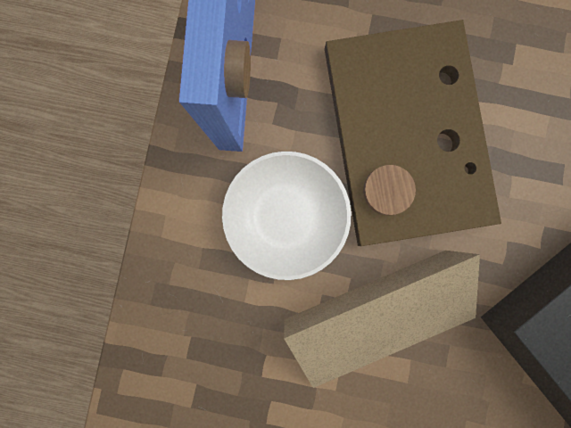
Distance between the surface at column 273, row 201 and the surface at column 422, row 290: 14 cm
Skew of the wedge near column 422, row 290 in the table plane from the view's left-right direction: 23°
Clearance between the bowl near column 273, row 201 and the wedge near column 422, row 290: 3 cm
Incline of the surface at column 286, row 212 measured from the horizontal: 0°
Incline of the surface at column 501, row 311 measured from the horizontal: 90°
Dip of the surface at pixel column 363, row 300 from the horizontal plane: 88°
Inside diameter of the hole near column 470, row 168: 1 cm
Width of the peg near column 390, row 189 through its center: 4 cm
